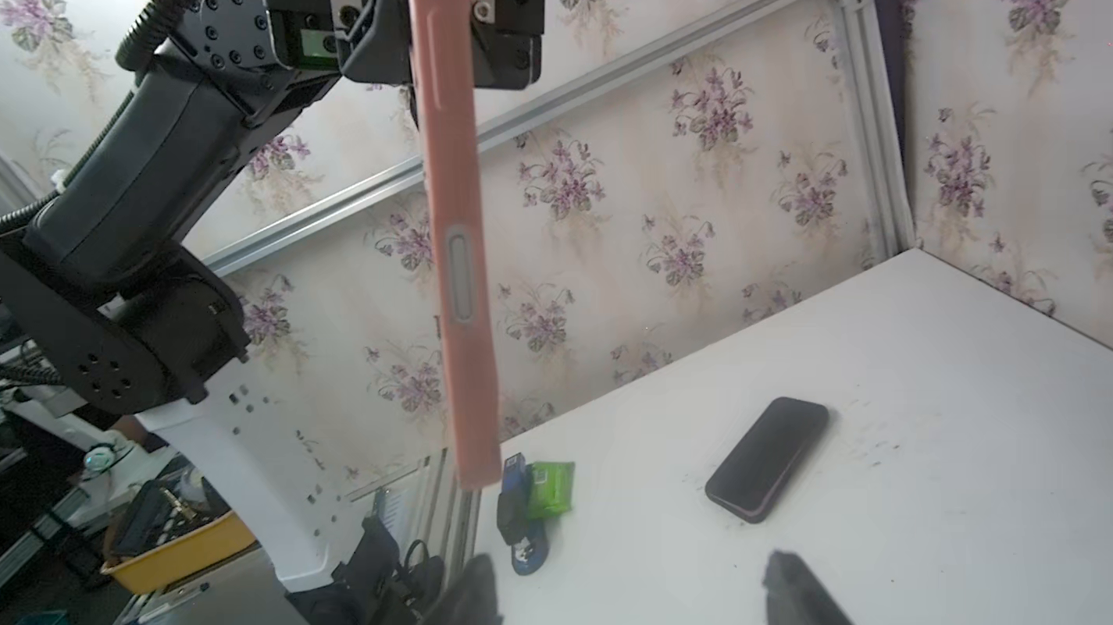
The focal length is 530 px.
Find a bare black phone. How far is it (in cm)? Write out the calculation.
Location: (749, 480)
Endpoints: (742, 436), (793, 470)
Size in the image = sqrt((793 - 742)^2 + (470 - 436)^2) = 61 px
True size ≈ 6.5 cm
Distance = focal length * true size / size in the image = 530 * 6.5 / 61 = 56.5 cm
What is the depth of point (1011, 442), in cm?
47.7
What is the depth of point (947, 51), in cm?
65.6
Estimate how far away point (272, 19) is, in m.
0.213
